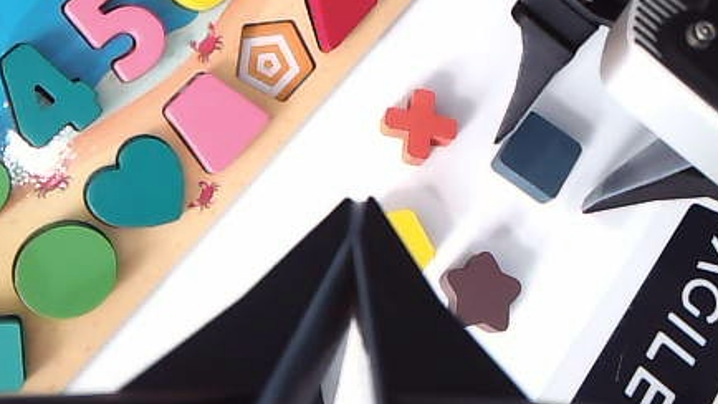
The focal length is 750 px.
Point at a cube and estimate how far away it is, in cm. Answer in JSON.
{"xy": [540, 158], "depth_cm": 32.5}
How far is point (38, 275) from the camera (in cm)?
25.8
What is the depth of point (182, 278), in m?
0.281
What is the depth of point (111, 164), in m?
0.275
